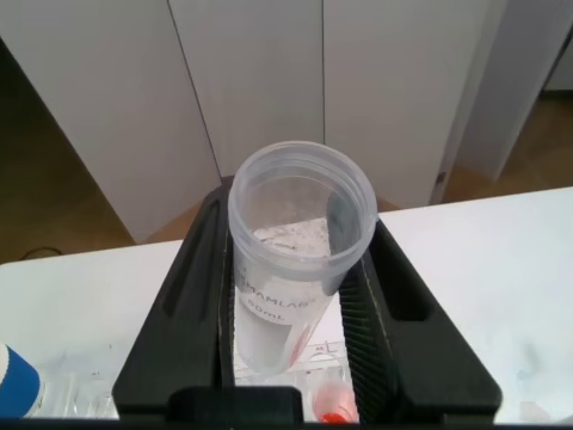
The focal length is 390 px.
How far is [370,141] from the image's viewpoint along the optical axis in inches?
48.95

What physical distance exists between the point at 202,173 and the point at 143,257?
98.4 centimetres

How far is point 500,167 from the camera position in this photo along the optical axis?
4.474ft

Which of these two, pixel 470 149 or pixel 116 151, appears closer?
pixel 116 151

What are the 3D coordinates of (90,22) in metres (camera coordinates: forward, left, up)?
(0.873, 0.470, 0.463)

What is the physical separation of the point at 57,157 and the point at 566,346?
79.32 inches

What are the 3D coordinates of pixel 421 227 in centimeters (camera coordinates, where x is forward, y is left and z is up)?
(44.4, -14.8, -1.4)

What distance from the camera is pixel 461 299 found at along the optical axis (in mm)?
392

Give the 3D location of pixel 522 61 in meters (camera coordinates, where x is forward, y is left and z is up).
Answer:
(1.095, -0.625, 0.410)

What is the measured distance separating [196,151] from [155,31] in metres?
0.424

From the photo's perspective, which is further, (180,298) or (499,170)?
(499,170)

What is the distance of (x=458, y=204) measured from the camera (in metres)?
0.460

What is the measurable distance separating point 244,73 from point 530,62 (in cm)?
77.6

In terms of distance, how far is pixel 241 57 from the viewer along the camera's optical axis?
1119 millimetres

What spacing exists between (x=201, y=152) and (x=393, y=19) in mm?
728

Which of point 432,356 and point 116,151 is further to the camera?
point 116,151

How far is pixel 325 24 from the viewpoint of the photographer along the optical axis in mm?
1064

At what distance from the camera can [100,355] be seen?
1.253 feet

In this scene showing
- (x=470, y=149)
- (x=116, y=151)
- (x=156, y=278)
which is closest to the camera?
(x=156, y=278)

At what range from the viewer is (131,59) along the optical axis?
99.8 centimetres

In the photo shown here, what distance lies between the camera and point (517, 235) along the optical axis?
1.411 feet

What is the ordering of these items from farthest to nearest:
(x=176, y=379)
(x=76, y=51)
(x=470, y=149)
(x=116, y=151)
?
(x=470, y=149)
(x=116, y=151)
(x=76, y=51)
(x=176, y=379)

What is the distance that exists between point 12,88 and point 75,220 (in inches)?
53.77
